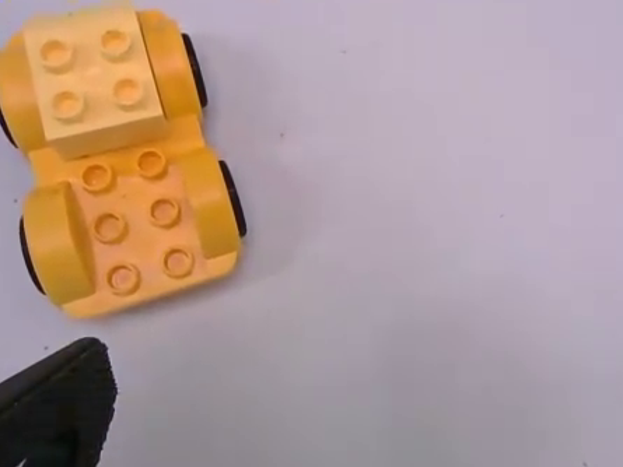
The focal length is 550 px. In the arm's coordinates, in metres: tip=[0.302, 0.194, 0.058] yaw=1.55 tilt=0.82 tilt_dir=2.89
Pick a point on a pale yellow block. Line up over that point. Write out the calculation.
Pale yellow block: pixel (87, 58)
Where the gripper would land: (308, 364)
Offset right in the image ≈ -0.072 m
Offset up in the image ≈ 0.084 m
Image right, in the arm's axes = (cos(yaw), sin(yaw)) = (cos(1.55), sin(1.55)) = (0.021, 1.000)
Image up, in the arm's axes = (-sin(yaw), cos(yaw)) = (-1.000, 0.021)
Move = offset right × image right + offset up × image up = -0.072 × (0.021, 1.000) + 0.084 × (-1.000, 0.021) = (-0.086, -0.070) m
Goal = tip + move = (0.302, 0.194) + (-0.086, -0.070) = (0.216, 0.124) m
Distance to move = √((-0.086)² + (-0.070)²) = 0.111 m
Already lined up (within 0.02 m)? 0.111 ≥ 0.02, so no
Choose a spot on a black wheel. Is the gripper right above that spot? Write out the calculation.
Black wheel: pixel (224, 169)
Where the gripper would land: (308, 364)
Offset right in the image ≈ -0.032 m
Offset up in the image ≈ 0.059 m
Image right, in the arm's axes = (cos(yaw), sin(yaw)) = (cos(1.55), sin(1.55)) = (0.021, 1.000)
Image up, in the arm's axes = (-sin(yaw), cos(yaw)) = (-1.000, 0.021)
Move = offset right × image right + offset up × image up = -0.032 × (0.021, 1.000) + 0.059 × (-1.000, 0.021) = (-0.060, -0.031) m
Goal = tip + move = (0.302, 0.194) + (-0.060, -0.031) = (0.242, 0.163) m
Distance to move = √((-0.060)² + (-0.031)²) = 0.068 m
Lined up (within 0.02 m)? 0.068 ≥ 0.02, so no
